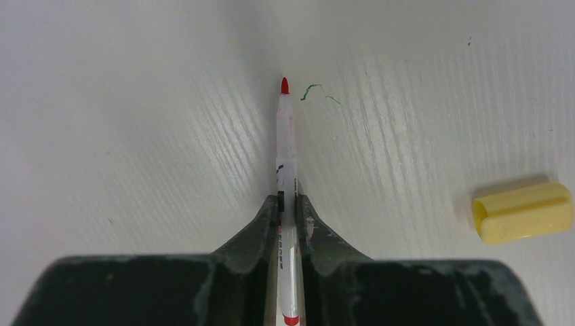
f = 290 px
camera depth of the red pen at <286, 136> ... 0.135 m
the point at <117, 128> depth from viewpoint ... 0.139 m
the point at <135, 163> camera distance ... 0.145 m
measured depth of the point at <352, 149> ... 0.141 m
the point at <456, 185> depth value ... 0.146 m
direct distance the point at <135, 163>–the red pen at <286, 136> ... 0.077 m
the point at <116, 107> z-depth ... 0.136 m
